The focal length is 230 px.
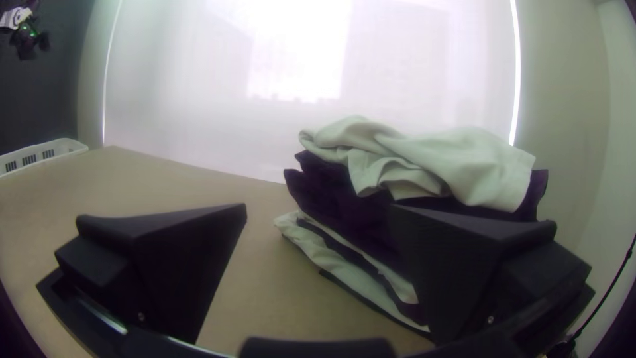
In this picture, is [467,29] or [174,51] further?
[174,51]

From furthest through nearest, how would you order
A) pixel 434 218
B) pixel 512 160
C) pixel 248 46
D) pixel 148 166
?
pixel 248 46 > pixel 148 166 > pixel 512 160 > pixel 434 218

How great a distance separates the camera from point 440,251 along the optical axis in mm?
63

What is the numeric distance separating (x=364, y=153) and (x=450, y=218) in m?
0.190

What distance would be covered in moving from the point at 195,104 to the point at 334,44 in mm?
507

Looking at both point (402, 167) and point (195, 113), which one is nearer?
point (402, 167)

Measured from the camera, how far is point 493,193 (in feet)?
0.484

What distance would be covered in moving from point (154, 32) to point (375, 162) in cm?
102.2

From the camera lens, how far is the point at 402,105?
24.46 inches

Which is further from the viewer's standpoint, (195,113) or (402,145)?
(195,113)

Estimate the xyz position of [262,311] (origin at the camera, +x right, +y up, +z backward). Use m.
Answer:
(-0.059, -0.168, -0.191)

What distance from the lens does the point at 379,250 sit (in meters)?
0.200

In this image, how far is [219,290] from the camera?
20.8 cm

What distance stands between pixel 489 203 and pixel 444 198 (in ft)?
0.144

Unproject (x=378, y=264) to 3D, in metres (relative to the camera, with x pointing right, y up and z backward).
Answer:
(0.060, -0.112, -0.202)

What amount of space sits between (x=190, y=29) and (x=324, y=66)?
0.535 m

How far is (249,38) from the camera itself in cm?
63.6

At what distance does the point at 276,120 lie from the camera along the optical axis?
0.671 metres

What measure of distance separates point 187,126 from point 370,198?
29.17 inches

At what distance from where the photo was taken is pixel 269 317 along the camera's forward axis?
0.185m

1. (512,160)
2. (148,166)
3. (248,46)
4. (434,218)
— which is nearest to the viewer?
(434,218)

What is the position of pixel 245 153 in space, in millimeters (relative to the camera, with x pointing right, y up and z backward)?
(-233, -4, -703)

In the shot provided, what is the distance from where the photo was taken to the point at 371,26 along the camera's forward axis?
1.927ft
